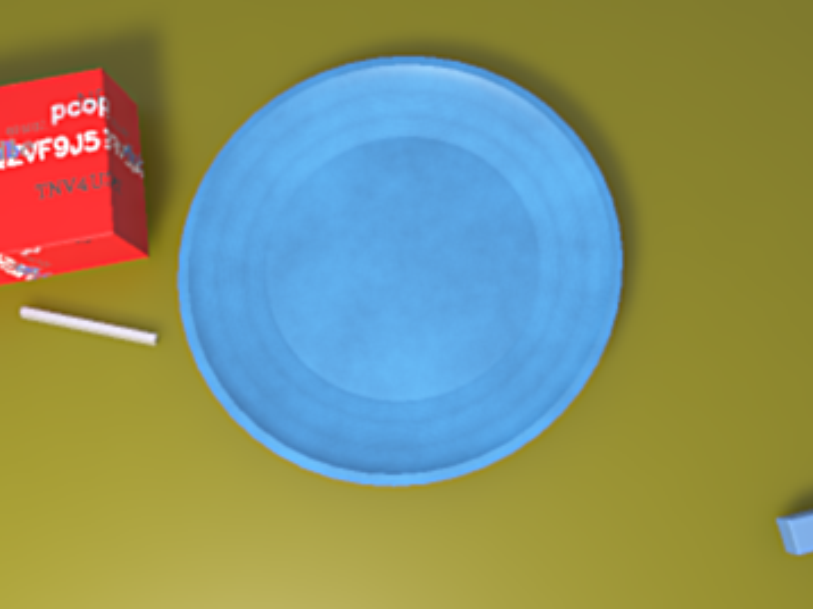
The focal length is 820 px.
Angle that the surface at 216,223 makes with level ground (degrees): 24
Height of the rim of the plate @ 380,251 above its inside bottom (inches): 0.6
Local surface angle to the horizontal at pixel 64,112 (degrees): 0
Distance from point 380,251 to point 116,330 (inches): 5.6
